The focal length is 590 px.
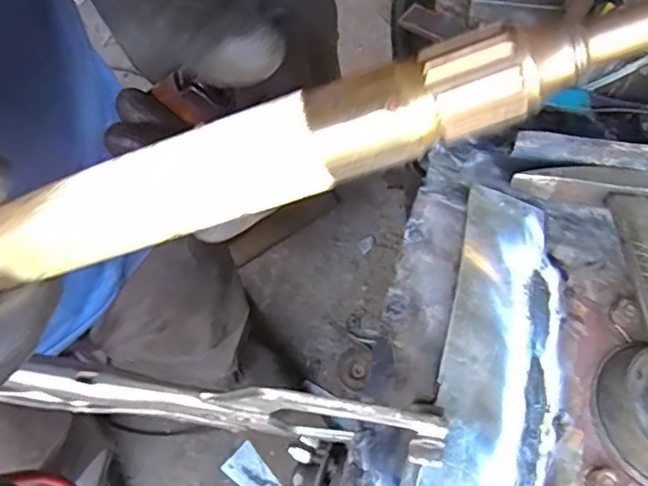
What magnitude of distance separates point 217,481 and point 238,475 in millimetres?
43

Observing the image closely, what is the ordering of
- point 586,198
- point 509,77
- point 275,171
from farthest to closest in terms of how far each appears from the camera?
point 586,198
point 275,171
point 509,77

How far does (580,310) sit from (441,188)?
115mm

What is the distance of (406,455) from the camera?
29.9 centimetres

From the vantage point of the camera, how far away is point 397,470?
29.9cm

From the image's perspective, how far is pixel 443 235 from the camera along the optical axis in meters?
0.372

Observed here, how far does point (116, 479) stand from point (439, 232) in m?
1.135

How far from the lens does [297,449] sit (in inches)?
32.21

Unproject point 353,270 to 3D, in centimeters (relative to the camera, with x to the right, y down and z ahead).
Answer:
(7.3, 6.3, 141.9)

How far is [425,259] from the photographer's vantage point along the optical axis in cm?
35.8

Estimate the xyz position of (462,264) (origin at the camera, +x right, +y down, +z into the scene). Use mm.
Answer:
(84, 12, 353)

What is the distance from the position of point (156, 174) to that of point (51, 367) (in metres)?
0.179

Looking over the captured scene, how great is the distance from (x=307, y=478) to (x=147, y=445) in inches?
23.01

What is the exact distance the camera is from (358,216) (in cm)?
146.8

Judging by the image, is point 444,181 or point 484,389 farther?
point 444,181

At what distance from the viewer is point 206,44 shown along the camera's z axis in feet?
0.509

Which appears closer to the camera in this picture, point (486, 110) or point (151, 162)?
point (486, 110)

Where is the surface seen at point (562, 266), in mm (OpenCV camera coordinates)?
(149, 14, 362)

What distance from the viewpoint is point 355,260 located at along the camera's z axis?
1.428m

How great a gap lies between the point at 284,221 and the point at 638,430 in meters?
1.230

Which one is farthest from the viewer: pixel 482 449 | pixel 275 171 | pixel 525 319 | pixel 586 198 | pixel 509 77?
pixel 586 198

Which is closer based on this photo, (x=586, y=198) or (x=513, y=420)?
(x=513, y=420)

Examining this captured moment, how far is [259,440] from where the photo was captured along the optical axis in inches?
49.73
